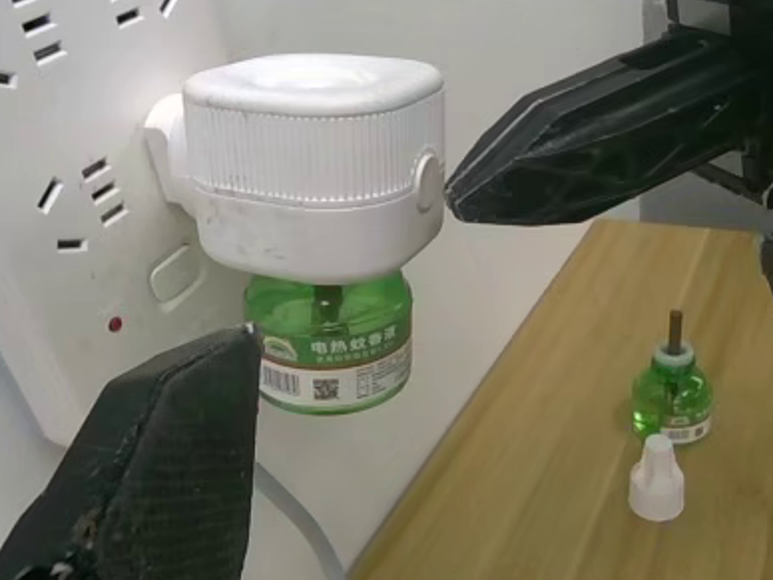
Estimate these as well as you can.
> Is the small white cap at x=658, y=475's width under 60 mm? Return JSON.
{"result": true}
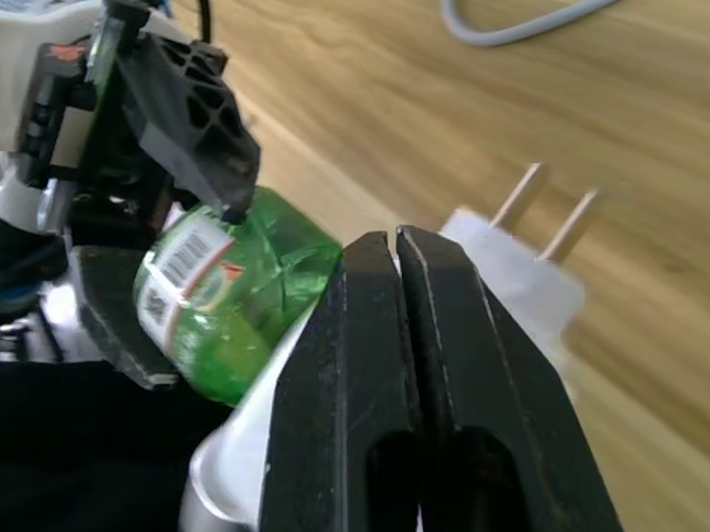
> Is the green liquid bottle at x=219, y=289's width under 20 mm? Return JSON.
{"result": false}
